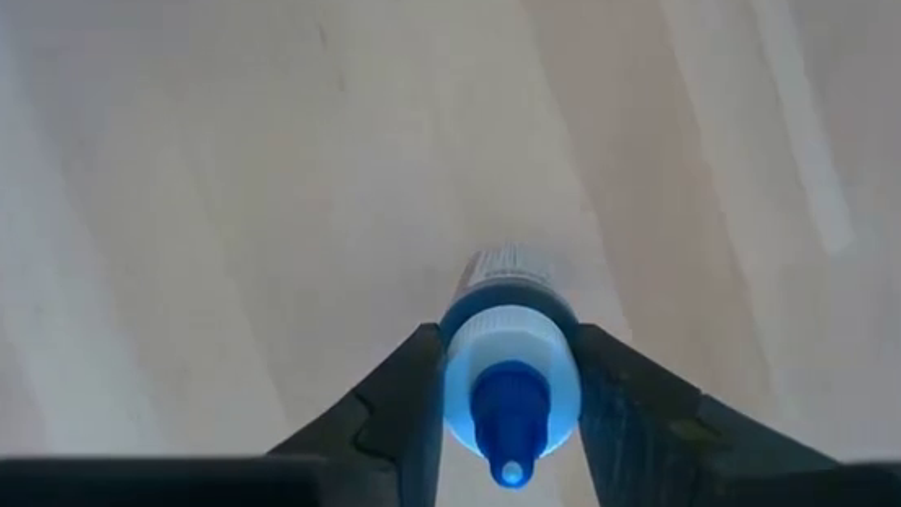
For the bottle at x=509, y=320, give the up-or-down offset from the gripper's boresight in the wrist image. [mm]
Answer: up 13 mm
